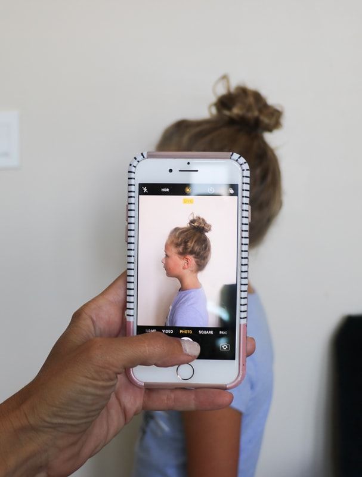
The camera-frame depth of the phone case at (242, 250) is 40.8cm.
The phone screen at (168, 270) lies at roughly 41.2cm from the camera.
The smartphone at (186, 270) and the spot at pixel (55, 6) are 29.2cm apart.
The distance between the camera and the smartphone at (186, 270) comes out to 41.2cm.
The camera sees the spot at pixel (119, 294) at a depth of 42.1cm.
